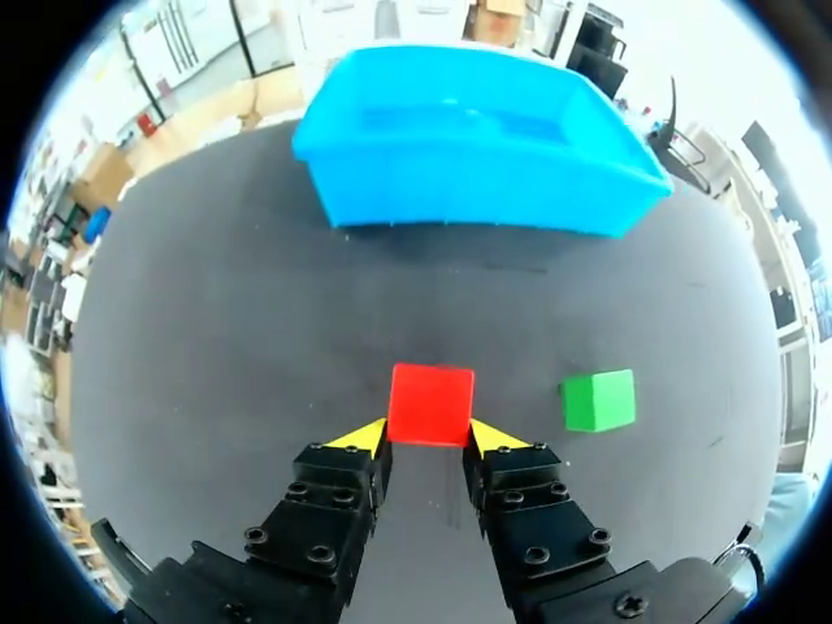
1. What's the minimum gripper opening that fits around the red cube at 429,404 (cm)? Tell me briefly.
The red cube at 429,404 has a width of 3.6 cm.
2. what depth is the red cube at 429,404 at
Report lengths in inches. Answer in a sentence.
The red cube at 429,404 is at a depth of 4.4 in.
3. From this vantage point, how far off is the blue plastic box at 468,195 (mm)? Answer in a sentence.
In camera coordinates, the blue plastic box at 468,195 has a depth of 143 mm.
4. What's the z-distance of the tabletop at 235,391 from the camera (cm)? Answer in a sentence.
From the lens, the tabletop at 235,391 is about 13.0 cm away.
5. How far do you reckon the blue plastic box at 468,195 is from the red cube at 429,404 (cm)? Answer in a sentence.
In the real scene, the blue plastic box at 468,195 and the red cube at 429,404 are separated by 11.2 cm, point to point.
